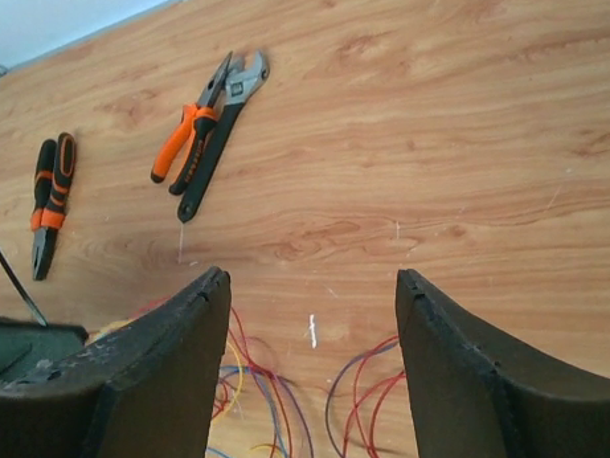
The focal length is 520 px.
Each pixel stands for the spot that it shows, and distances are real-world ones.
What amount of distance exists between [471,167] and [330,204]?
12.1 cm

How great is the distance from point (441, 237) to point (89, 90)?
570 millimetres

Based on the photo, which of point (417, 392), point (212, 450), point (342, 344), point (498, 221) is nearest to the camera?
point (417, 392)

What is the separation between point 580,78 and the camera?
0.35 metres

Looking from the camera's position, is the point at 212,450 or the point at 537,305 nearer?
the point at 537,305

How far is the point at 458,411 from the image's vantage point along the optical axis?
0.09 metres

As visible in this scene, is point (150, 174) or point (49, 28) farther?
point (49, 28)

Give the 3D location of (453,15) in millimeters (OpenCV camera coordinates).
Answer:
(124, -179, 422)

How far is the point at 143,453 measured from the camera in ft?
0.26

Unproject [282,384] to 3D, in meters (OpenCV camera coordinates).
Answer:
(-0.018, 0.123, 0.412)

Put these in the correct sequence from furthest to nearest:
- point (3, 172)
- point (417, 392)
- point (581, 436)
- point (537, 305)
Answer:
point (3, 172)
point (537, 305)
point (417, 392)
point (581, 436)

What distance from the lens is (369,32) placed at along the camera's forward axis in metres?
0.47

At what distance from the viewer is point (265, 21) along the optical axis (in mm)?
554

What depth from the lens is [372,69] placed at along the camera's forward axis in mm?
452

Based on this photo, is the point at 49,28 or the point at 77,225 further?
the point at 49,28

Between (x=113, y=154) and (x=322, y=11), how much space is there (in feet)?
1.03

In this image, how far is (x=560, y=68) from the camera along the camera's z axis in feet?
1.18

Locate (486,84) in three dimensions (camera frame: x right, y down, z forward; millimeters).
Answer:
(139, -111, 387)

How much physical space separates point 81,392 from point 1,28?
3.144 ft

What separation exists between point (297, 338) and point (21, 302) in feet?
1.40

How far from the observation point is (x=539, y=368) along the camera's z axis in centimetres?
7.8

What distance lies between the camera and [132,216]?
58.2 cm

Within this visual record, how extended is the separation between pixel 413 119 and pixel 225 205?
0.657 ft
